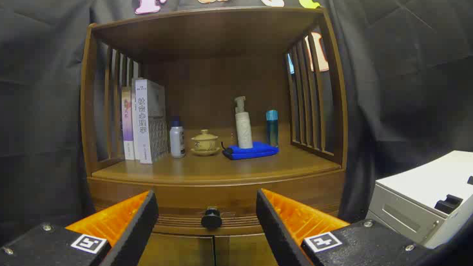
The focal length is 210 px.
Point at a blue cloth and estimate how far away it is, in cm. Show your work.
Pixel: (261, 149)
Opposite edges: (223, 153), (275, 146)
Span in the image = sqrt((275 - 223)^2 + (153 - 146)^2) = 52 px
Physical span ≈ 14.5 cm
Depth = focal length * physical span / span in the image = 210 * 14.5 / 52 = 58.6 cm
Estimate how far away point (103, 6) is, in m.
1.271
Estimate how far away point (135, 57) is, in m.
0.669
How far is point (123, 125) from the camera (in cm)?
56.8
